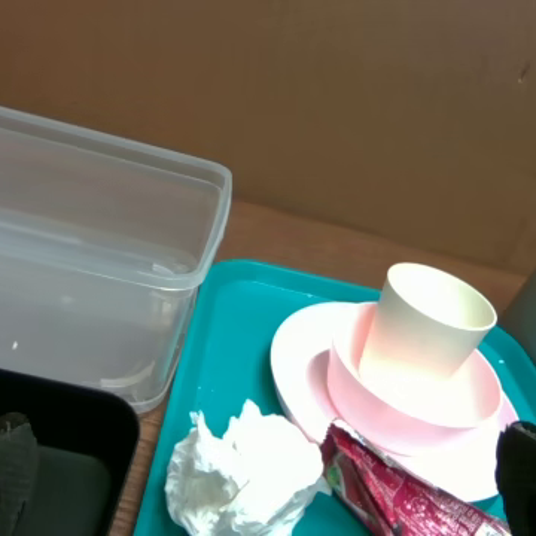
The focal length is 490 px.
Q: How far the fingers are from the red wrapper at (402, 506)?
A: 0.184 meters
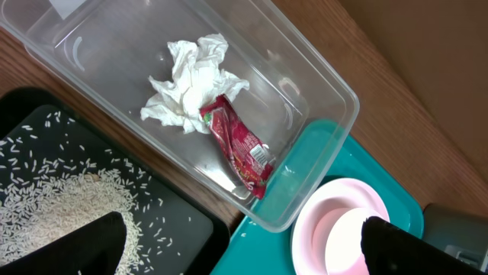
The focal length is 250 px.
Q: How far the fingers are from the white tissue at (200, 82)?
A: 0.210 meters
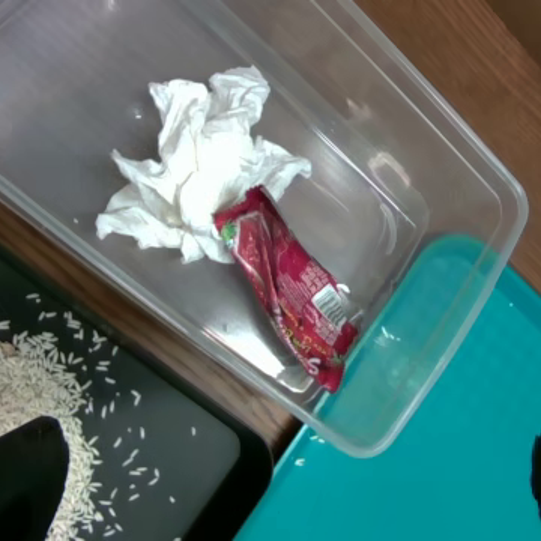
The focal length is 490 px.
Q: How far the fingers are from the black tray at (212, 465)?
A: 0.246 meters
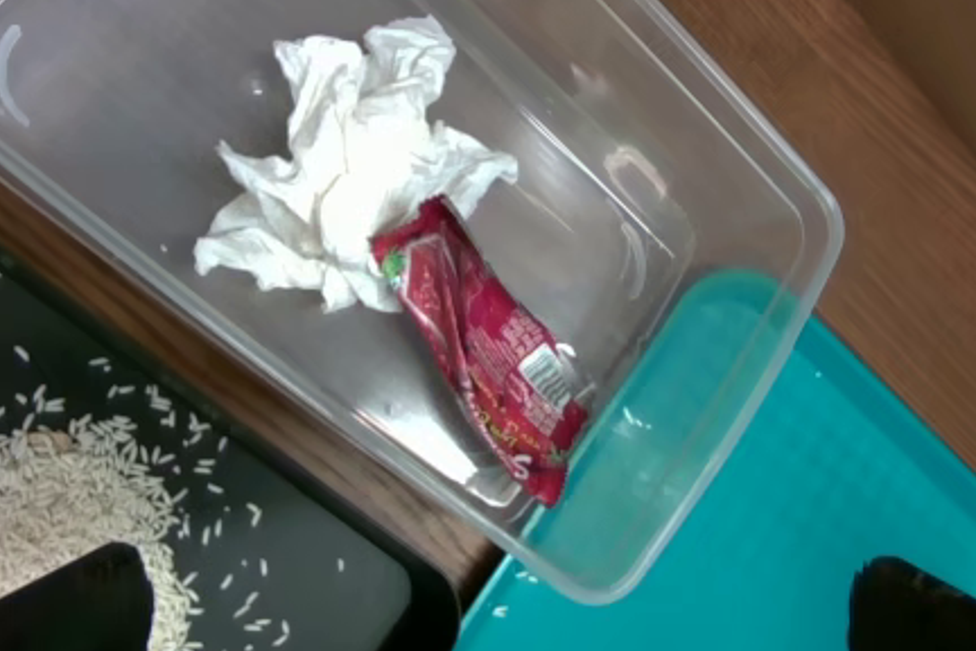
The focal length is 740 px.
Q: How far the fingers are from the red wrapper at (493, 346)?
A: 0.216 meters
